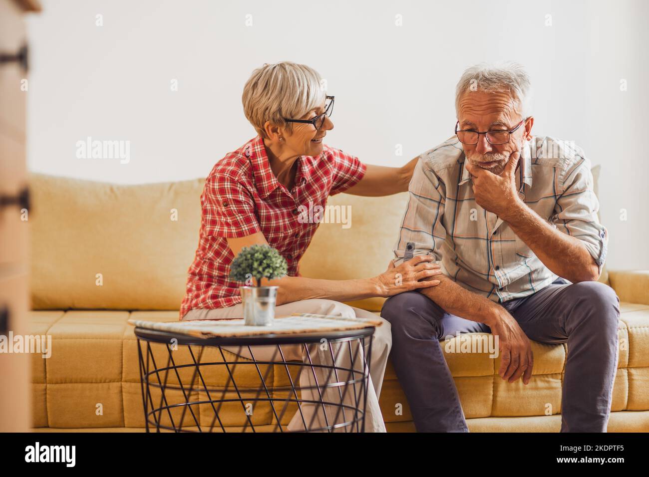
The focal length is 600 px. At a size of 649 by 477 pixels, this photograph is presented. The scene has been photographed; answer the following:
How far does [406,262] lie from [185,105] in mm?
1322

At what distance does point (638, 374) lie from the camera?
5.92 ft

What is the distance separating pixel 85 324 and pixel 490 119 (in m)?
1.35

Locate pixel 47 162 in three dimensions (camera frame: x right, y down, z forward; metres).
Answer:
(-1.15, -0.31, 2.48)

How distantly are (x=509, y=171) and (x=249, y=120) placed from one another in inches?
30.7

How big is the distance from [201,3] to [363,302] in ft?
4.73

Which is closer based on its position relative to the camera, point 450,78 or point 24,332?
point 24,332

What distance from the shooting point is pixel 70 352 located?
1.68 metres

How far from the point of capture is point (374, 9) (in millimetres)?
2645

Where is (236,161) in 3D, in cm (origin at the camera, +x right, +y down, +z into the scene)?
(-26, -23, 178)

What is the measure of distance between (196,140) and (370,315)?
4.06 ft

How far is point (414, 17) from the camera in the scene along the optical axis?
266 centimetres

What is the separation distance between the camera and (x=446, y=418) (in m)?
1.59

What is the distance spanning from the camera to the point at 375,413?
58.0 inches

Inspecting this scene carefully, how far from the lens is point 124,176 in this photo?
2520 mm

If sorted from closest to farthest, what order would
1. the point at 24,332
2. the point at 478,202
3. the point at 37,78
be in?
1. the point at 24,332
2. the point at 478,202
3. the point at 37,78

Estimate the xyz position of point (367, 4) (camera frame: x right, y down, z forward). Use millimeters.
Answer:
(190, -1034, 2641)

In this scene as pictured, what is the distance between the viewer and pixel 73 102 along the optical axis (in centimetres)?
249

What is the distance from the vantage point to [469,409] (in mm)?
1709

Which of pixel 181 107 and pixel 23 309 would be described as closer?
pixel 23 309

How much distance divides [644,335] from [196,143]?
1828 mm

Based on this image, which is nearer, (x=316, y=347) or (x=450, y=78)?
(x=316, y=347)
